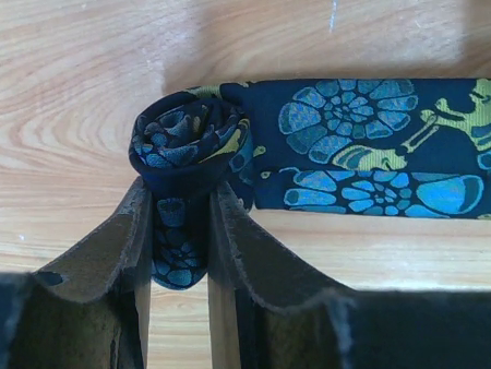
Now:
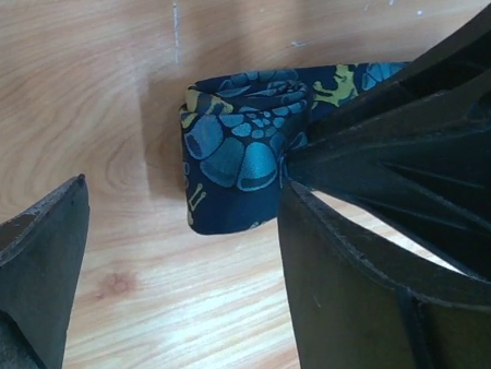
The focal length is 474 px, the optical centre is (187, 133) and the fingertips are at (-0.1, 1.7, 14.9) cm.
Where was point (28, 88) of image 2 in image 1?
[164, 40]
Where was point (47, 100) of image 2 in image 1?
[184, 54]
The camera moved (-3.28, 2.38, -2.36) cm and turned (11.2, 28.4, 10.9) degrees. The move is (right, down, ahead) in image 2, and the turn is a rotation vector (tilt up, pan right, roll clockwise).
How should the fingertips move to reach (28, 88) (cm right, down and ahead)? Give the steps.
In image 1: (164, 40)
Lens distortion: small
Without the rotation = (164, 40) rotated by (-11.2, -28.4, -10.9) degrees = (-108, 160)
Disparity in x = -108 - 28 = -136 px
Pixels from centre = -108 - 187 = -295 px
Depth = (focal length × move right - pixels from centre × move ahead) / disparity = (474 × (-3.28) - (-295) × (-2.36)) / (-136) = (-1554.72 - 696.2) / (-136) = -2250.92 / (-136) = 16.6 cm
Right of the camera = (x - centre x) × depth / focal length = (28 - 187) × 16.6 / 474 = -5.6 cm
Down from the camera = (y - centre y) × depth / focal length = (88 - 133) × 16.6 / 474 = -1.6 cm
From the fingertips = (right, down, depth) - fingertips = (-5.6, -1.6, 16.6) - (-0.1, 1.7, 14.9) = (-5.5, -3.3, 1.7) cm
Would the fingertips close on that exact spot? no
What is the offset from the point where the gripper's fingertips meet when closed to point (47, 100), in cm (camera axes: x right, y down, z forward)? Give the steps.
In image 1: (184, 54)
Lens distortion: small
Without the rotation = (184, 54) rotated by (-11.2, -28.4, -10.9) degrees = (-79, 171)
Disparity in x = -79 - 47 = -126 px
Pixels from centre = -79 - 187 = -266 px
Depth = (focal length × move right - pixels from centre × move ahead) / disparity = (474 × (-3.28) - (-266) × (-2.36)) / (-126) = (-1554.72 - 627.76) / (-126) = -2182.48 / (-126) = 17.3 cm
Right of the camera = (x - centre x) × depth / focal length = (47 - 187) × 17.3 / 474 = -5.1 cm
Down from the camera = (y - centre y) × depth / focal length = (100 - 133) × 17.3 / 474 = -1.2 cm
From the fingertips = (right, down, depth) - fingertips = (-5.1, -1.2, 17.3) - (-0.1, 1.7, 14.9) = (-5.0, -2.9, 2.4) cm
Would the fingertips close on that exact spot? no
